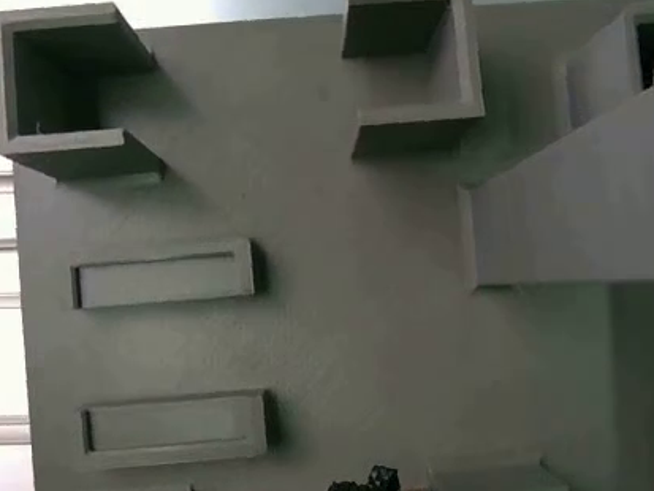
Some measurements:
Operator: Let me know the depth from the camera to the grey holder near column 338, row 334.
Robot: Around 0.197 metres.
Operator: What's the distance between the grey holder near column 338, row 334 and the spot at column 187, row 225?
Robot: They're about 0.058 metres apart.
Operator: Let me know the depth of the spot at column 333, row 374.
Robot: Around 0.196 metres.
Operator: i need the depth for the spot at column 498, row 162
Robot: 0.202 metres, roughly.
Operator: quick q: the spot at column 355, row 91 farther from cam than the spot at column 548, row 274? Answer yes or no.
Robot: yes
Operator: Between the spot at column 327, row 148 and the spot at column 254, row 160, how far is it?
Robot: Somewhere around 0.023 metres.
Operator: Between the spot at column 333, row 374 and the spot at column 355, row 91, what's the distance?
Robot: Somewhere around 0.090 metres.
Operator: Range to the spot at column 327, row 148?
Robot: I'd say 0.200 metres.
